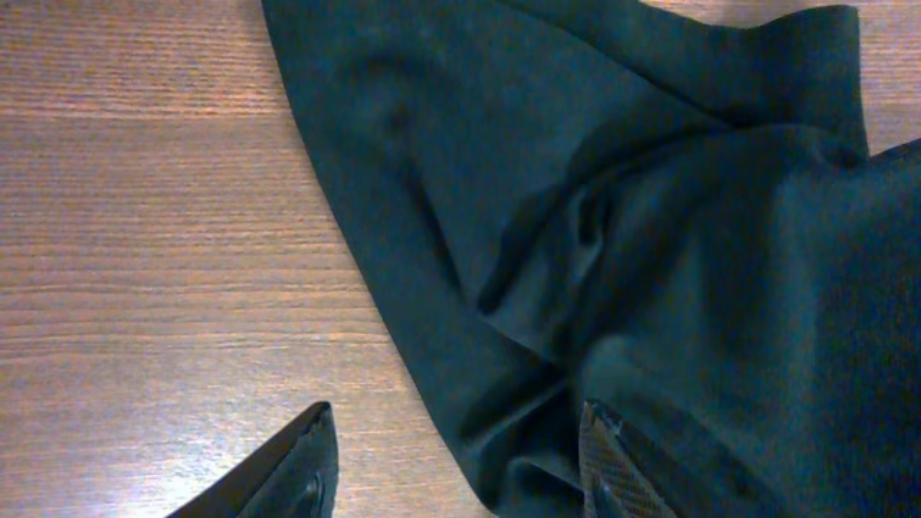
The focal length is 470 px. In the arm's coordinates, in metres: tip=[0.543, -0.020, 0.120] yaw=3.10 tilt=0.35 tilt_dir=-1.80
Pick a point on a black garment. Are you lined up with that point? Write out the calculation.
Black garment: pixel (628, 222)
Spot straight below the gripper: (440, 302)
Error right in the picture ≈ 0.086 m
Error up in the picture ≈ 0.039 m
Picture right, in the arm's axes = (cos(yaw), sin(yaw)) = (cos(3.10), sin(3.10)) = (-0.999, 0.042)
Picture up, in the arm's axes = (-sin(yaw), cos(yaw)) = (-0.042, -0.999)
Move = error right × picture right + error up × picture up = 0.086 × (-0.999, 0.042) + 0.039 × (-0.042, -0.999) = (-0.088, -0.035) m
Goal = tip + move = (0.543, -0.020) + (-0.088, -0.035) = (0.455, -0.055) m
Length of the move = √((-0.088)² + (-0.035)²) = 0.095 m
Lined up (within 0.02 m)? 0.095 ≥ 0.02, so no
